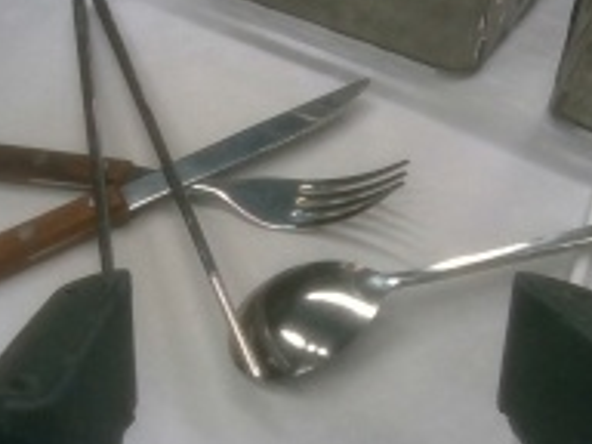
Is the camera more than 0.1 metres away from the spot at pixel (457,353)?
Yep
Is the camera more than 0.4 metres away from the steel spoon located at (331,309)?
Nope
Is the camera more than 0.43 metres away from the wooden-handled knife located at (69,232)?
Nope
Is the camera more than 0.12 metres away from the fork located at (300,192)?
Yep
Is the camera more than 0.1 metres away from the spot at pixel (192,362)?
Yep
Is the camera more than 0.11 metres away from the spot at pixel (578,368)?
Nope
